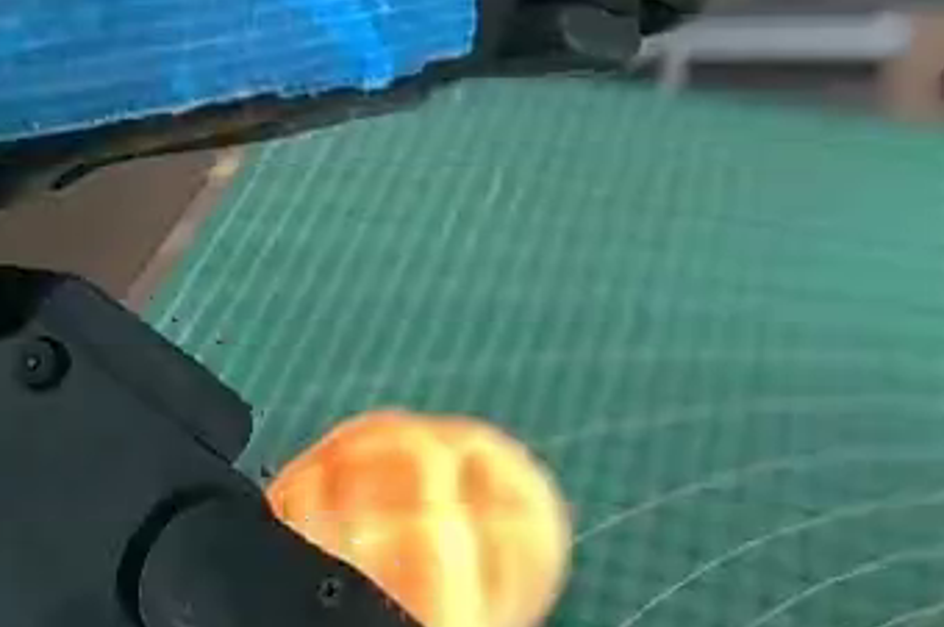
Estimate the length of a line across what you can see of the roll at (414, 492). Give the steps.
Physical span ~ 7.1 cm
Opposite edges: (338, 424), (551, 615)
Span in pixels = sqrt((551 - 338)**2 + (615 - 424)**2) = 286 px
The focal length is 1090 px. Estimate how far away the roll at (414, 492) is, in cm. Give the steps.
Distance from the camera = focal length * physical span / span in pixels = 1090 * 7.1 / 286 = 27.1 cm
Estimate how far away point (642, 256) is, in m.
0.377
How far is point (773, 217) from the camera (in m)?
0.388
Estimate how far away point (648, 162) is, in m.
0.414
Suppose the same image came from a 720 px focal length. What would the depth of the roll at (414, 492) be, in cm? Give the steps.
Distance from the camera = focal length * physical span / span in pixels = 720 * 7.1 / 286 = 17.9 cm
